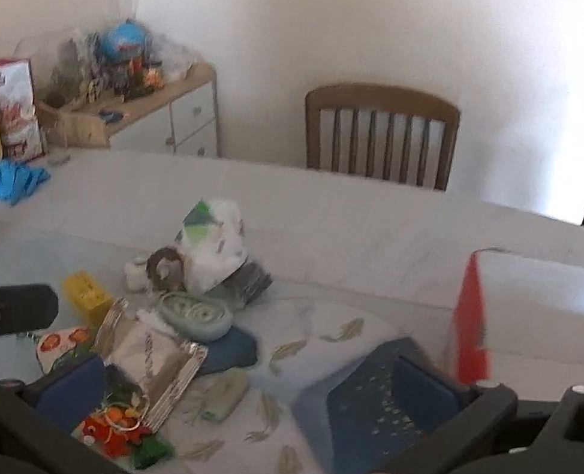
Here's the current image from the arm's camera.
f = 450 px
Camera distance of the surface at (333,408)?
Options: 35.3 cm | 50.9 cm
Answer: 35.3 cm
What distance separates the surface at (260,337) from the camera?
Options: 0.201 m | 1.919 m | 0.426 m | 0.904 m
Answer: 0.426 m
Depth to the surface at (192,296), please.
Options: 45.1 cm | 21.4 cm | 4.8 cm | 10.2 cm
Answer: 45.1 cm
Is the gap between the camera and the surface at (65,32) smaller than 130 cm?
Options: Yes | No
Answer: Yes
